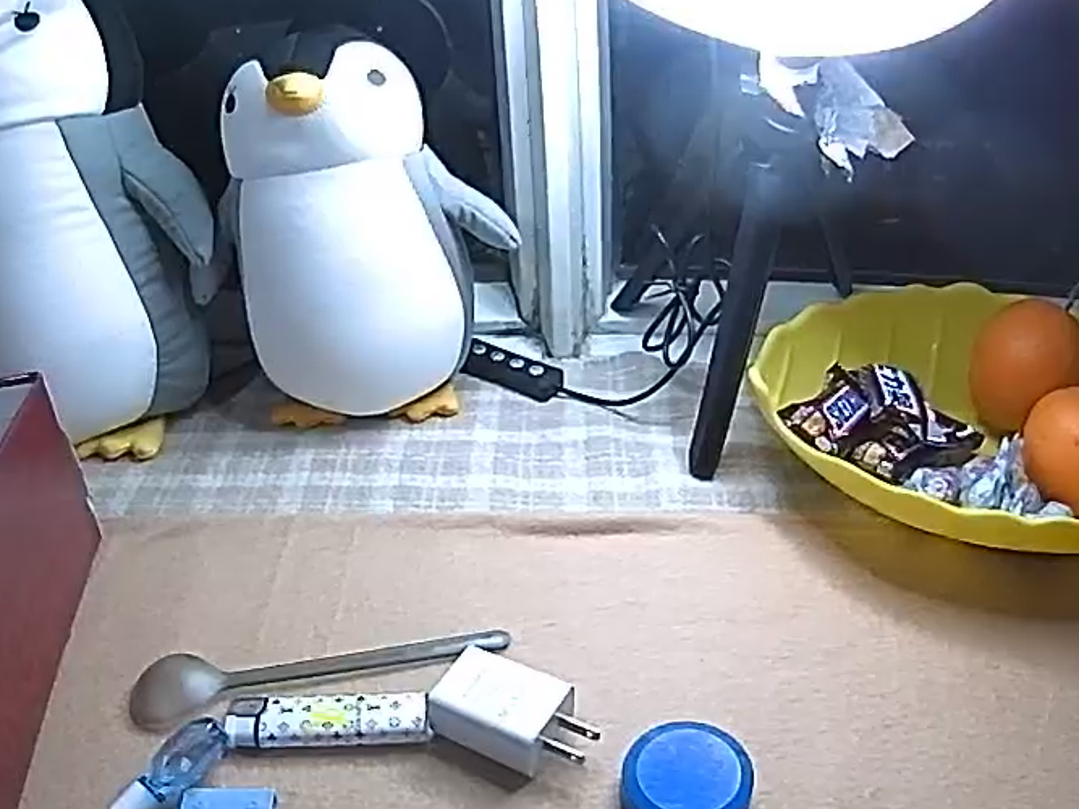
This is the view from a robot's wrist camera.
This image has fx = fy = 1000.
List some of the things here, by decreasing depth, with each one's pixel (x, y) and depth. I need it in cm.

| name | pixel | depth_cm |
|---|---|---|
| penguin plush toy | [338, 222] | 49.4 |
| metal spoon | [177, 686] | 42.3 |
| white power adapter | [513, 714] | 37.4 |

